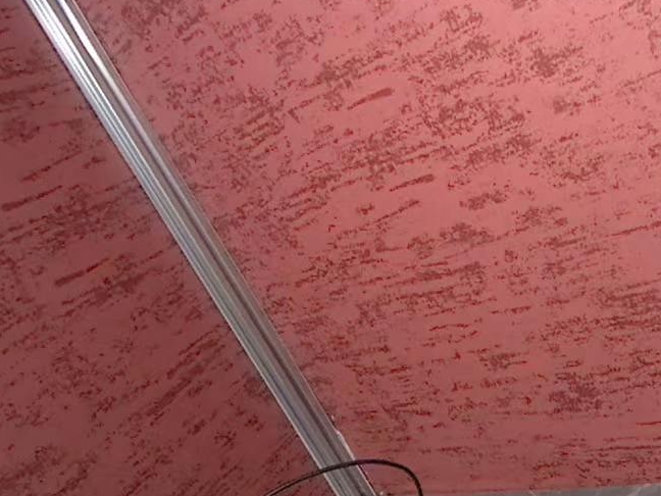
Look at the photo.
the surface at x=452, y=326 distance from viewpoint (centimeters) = 79.1
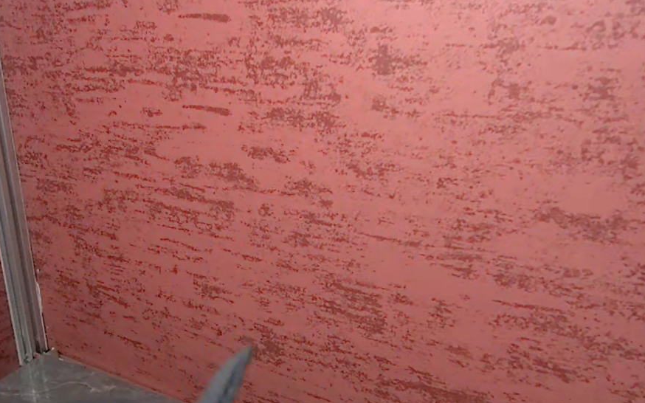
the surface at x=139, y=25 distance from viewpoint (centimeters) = 58.0
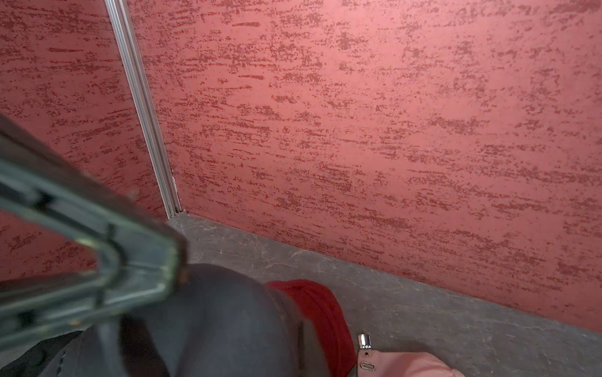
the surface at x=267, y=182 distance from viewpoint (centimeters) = 63.0
